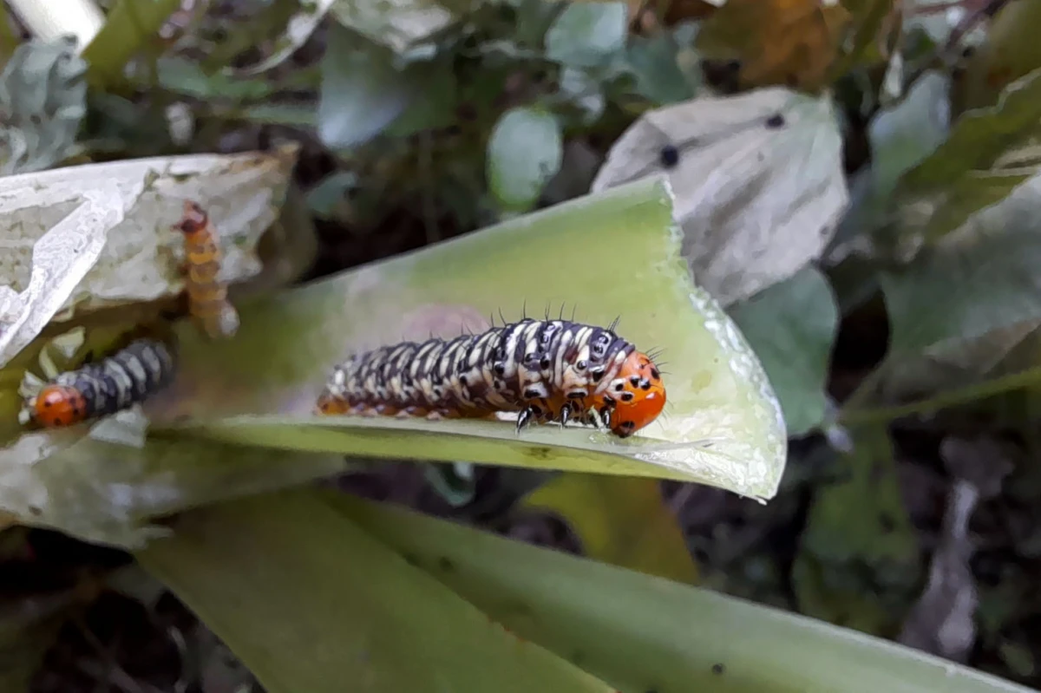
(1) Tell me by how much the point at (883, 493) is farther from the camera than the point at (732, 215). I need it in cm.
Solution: ~2.2 cm
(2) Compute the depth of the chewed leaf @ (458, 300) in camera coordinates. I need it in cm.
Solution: ~12.7 cm
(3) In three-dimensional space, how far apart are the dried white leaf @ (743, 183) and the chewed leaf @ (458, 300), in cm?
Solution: ~4.0 cm
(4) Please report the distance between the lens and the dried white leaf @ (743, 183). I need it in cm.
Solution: ~14.2 cm
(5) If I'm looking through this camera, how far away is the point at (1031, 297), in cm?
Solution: ~14.2 cm
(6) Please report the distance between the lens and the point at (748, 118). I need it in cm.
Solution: ~14.7 cm
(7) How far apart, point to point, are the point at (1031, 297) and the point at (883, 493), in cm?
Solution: ~3.6 cm
